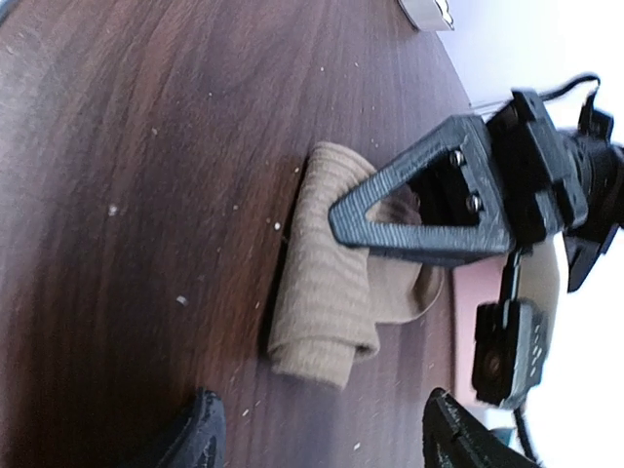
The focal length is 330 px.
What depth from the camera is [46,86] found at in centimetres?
6.2

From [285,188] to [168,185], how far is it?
2.12 inches

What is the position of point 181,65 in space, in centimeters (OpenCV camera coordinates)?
(-4.7, -5.8, 9.9)

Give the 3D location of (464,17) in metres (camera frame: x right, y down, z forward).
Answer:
(0.284, -0.412, 0.498)

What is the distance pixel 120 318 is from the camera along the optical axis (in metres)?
0.077

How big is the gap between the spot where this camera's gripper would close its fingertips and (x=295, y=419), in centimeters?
4.1

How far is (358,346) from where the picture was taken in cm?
11.4

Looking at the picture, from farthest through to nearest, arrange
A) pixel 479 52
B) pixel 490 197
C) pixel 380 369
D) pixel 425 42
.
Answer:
pixel 479 52
pixel 425 42
pixel 380 369
pixel 490 197

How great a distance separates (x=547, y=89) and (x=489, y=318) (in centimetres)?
77.8

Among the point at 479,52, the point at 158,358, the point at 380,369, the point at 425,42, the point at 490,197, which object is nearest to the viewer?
the point at 158,358

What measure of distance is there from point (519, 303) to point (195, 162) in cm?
14.8

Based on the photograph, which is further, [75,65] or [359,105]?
[359,105]

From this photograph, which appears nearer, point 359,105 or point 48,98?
point 48,98

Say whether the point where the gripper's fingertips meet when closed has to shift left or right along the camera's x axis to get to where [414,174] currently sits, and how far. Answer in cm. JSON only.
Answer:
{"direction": "right", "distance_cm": 4.0}

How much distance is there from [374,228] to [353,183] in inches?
1.14

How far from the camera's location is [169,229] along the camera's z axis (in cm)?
9.2

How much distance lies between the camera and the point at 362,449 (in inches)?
6.34

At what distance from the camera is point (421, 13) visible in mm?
330

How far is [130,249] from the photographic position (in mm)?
82

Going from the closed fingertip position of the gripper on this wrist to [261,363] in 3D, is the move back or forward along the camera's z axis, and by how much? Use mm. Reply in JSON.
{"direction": "forward", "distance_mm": 22}

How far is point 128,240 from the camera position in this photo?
8.1 centimetres

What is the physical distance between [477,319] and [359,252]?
8.2 centimetres

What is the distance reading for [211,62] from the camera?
0.109 metres

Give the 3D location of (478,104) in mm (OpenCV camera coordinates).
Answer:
(412, -324, 734)

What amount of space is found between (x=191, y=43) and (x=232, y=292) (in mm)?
92

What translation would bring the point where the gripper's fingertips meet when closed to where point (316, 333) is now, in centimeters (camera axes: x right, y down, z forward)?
(-0.2, -2.1, 1.2)
